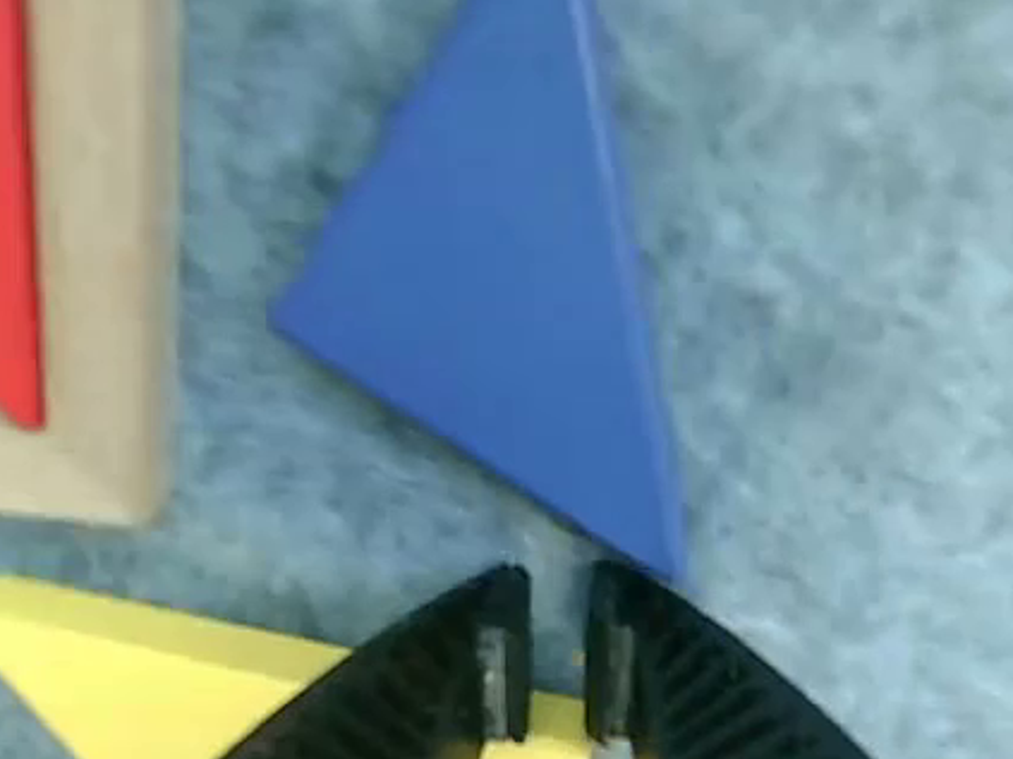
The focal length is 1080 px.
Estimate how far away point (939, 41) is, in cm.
9.2
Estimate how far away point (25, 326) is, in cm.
9.6
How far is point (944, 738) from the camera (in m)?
0.119
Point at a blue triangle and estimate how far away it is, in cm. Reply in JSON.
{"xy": [468, 288], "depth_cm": 9.4}
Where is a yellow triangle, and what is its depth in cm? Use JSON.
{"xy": [149, 690], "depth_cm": 11.2}
